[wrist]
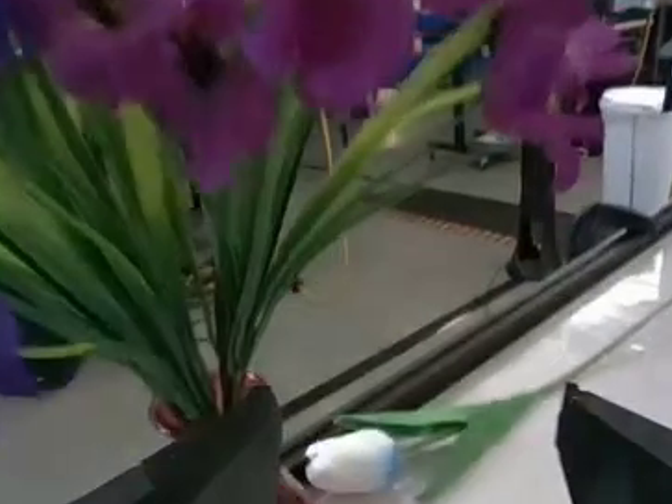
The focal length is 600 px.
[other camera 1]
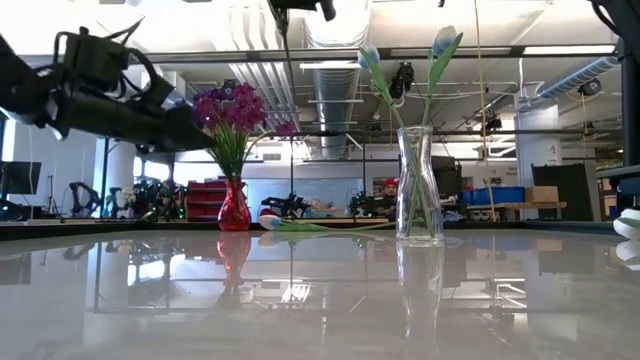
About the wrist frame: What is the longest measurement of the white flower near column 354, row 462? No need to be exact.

around 2 inches

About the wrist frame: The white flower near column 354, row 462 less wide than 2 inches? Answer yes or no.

yes

